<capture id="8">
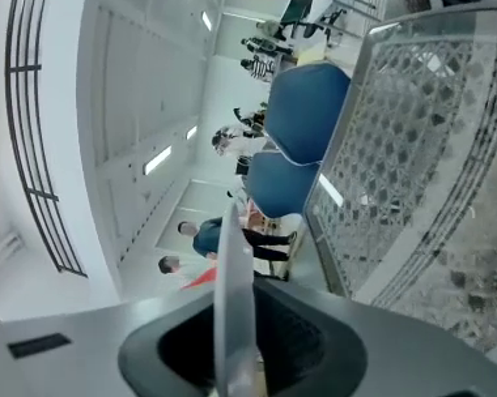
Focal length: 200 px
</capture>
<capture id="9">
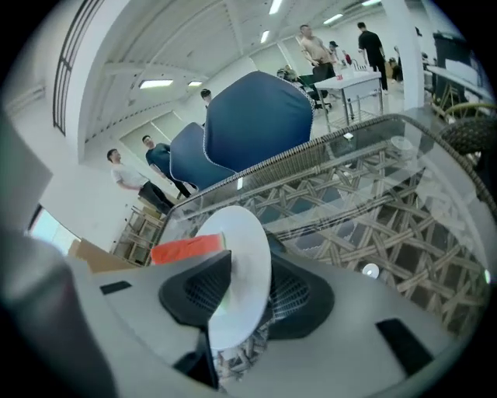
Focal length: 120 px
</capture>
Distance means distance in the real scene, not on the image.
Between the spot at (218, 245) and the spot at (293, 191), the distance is 0.12 metres.
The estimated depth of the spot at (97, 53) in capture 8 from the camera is 1.49 metres.
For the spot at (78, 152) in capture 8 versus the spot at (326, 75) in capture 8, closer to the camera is the spot at (326, 75) in capture 8.
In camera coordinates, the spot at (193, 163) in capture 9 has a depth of 0.71 metres.
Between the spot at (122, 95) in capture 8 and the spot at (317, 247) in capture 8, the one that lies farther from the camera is the spot at (122, 95) in capture 8.
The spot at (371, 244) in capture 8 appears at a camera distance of 0.34 metres.
